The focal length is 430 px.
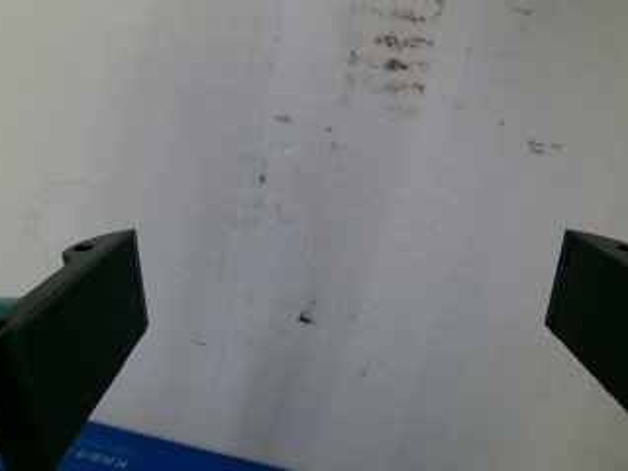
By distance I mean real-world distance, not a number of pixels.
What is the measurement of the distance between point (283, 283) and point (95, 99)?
13.6 centimetres

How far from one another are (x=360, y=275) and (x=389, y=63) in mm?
107

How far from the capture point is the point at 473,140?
213mm

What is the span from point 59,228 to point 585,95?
277 millimetres

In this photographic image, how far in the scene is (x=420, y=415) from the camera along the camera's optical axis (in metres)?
0.228

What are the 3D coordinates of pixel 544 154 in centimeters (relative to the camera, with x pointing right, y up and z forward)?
(11.5, 4.1, 21.2)

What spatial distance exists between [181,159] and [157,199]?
0.024m

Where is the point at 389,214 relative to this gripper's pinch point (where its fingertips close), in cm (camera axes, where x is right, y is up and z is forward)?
(3.0, 1.8, 10.4)

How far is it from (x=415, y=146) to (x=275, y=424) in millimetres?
165

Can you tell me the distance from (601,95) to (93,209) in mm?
263

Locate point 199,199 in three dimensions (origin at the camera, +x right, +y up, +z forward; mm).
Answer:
(-60, 19, 220)

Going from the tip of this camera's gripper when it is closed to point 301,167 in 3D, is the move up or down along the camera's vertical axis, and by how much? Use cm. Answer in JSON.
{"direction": "up", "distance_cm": 4.2}

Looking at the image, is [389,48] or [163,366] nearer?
[389,48]

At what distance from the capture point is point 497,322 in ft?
0.728

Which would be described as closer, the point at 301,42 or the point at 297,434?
the point at 301,42

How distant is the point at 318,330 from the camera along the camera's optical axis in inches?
8.86

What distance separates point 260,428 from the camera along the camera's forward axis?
0.232 metres

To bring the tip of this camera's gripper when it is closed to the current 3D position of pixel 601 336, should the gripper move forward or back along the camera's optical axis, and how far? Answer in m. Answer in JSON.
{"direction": "back", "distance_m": 0.030}

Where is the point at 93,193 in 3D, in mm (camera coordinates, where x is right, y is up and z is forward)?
(-116, 22, 222)

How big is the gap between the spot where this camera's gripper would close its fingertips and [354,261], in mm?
108

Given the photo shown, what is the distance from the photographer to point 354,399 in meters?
0.228

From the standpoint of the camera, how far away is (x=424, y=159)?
0.704 feet

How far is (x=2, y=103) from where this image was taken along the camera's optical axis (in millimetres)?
218

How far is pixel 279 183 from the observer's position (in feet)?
0.715
